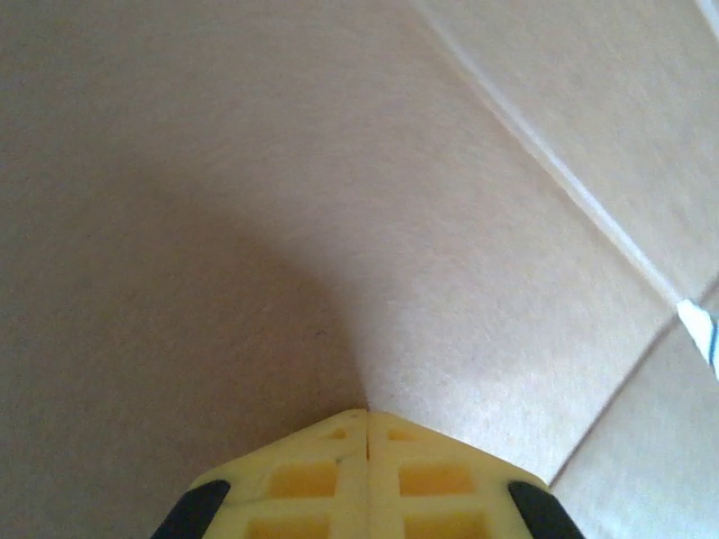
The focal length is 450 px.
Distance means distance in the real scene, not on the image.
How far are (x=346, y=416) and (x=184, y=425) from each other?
31mm

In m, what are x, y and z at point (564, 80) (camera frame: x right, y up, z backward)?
(0.043, 0.040, -0.092)

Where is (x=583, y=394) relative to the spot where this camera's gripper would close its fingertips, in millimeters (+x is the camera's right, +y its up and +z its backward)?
(57, 3, -20)

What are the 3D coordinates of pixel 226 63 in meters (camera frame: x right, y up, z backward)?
(-0.021, 0.034, -0.072)

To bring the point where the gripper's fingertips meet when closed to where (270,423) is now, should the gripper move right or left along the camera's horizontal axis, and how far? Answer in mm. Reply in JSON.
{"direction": "left", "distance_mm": 19}

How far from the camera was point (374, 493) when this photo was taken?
0.203 feet

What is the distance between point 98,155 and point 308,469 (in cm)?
6.0

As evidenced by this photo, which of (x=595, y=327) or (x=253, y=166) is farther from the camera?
(x=595, y=327)

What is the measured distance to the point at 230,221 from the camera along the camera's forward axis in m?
0.077

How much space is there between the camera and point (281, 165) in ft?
0.256

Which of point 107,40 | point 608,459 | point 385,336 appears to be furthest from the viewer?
point 608,459

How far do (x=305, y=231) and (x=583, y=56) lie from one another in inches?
2.72

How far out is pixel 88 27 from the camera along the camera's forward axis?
65 mm

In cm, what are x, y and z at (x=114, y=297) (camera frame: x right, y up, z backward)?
(-4.1, -0.4, -7.4)

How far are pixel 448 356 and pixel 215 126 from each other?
0.217 feet

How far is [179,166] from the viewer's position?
7.3cm

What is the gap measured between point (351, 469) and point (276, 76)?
65 mm

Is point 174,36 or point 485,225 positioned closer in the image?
point 174,36

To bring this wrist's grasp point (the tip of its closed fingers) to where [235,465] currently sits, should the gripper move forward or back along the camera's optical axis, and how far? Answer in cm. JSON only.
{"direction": "back", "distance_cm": 2.5}

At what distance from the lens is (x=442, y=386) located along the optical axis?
0.326 ft

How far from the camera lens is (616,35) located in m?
0.094

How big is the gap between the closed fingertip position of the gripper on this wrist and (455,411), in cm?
2.3

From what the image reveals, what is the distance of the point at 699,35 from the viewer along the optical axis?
10.1 cm

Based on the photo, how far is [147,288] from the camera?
76mm

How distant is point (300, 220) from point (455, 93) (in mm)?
39

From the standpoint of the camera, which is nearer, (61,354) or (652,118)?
(61,354)

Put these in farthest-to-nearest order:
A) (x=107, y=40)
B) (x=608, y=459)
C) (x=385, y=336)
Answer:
1. (x=608, y=459)
2. (x=385, y=336)
3. (x=107, y=40)
